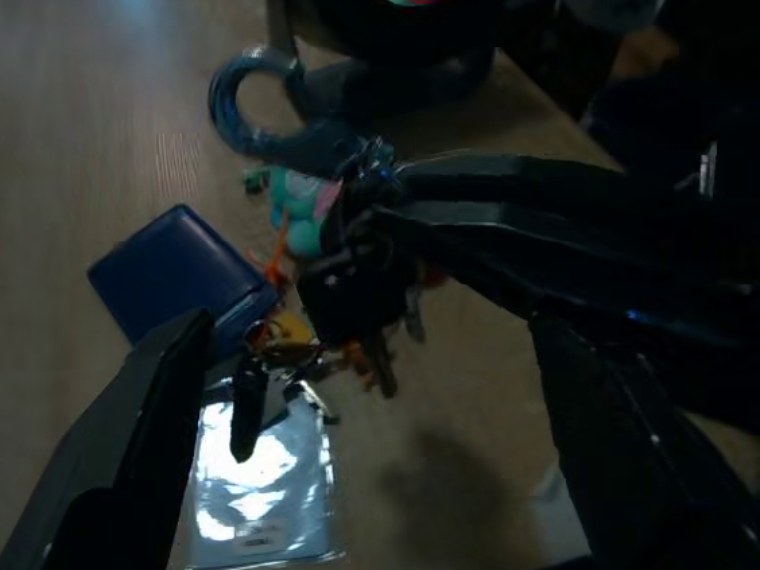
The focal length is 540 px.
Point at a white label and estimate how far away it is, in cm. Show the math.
Location: (258, 538)
Opposite edges: (235, 537), (286, 537)
Apparent size = 286 - 235 = 51 px
Actual size ≈ 2.0 cm
Depth = focal length · actual size / apparent size = 540 · 2.0 / 51 = 21.2 cm
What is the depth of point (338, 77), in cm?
40.3
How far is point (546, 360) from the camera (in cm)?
9.4
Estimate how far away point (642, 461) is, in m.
0.068
